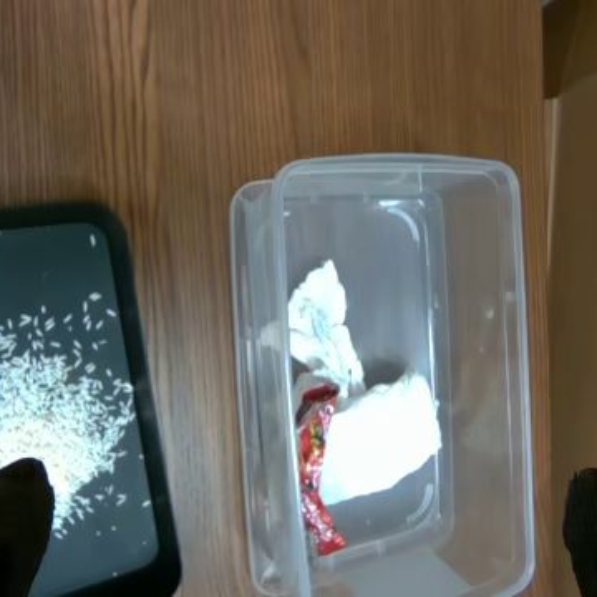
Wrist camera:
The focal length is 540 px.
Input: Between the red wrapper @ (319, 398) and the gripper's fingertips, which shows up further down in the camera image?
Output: the gripper's fingertips
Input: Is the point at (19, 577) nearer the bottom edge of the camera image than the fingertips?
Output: yes
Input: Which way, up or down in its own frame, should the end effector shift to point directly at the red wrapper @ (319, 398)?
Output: down
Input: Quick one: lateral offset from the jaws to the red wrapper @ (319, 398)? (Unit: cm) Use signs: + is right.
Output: 0.5
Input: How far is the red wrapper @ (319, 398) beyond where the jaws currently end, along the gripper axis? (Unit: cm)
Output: 24.0
